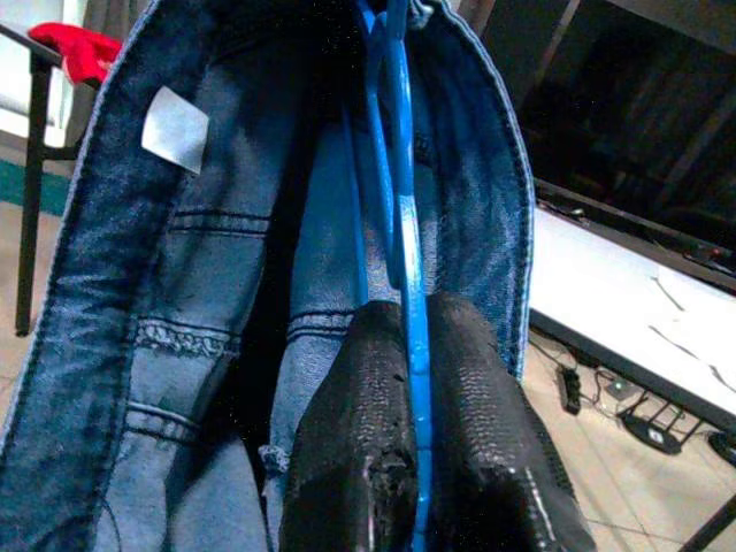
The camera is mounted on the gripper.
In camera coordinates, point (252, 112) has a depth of 17 cm.
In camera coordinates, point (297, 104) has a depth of 18 cm.
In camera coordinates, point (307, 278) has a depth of 18 cm.
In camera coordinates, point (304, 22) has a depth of 16 cm.
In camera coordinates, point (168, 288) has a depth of 18 cm.
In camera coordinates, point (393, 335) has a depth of 8 cm.
